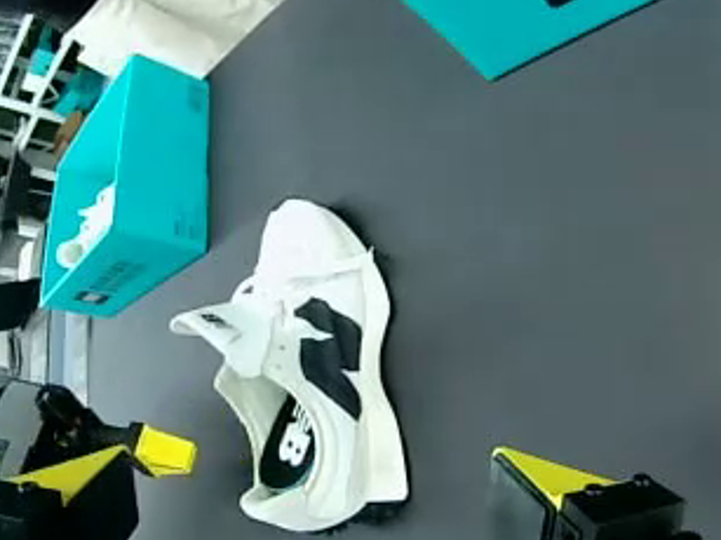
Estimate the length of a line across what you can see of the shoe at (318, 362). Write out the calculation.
True size ~ 13.5 cm
Edges: (227, 398), (384, 337)
Size in the image = sqrt((384 - 227)**2 + (398 - 337)**2) = 168 px
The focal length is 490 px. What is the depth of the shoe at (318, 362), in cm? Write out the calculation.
Distance = focal length * true size / size in the image = 490 * 13.5 / 168 = 39.4 cm
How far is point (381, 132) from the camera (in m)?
0.449
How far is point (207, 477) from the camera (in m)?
0.564
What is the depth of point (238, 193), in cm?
61.1
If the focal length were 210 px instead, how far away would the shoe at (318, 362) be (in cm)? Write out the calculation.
Distance = focal length * true size / size in the image = 210 * 13.5 / 168 = 16.9 cm
